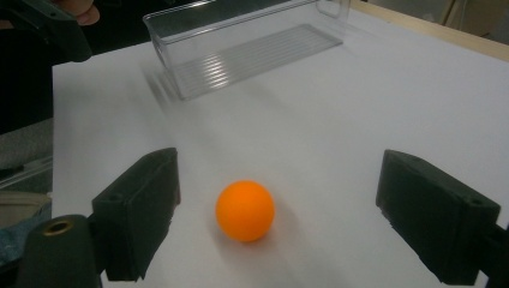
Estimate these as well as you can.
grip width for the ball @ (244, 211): 0.038 meters
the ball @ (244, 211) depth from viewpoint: 0.161 meters
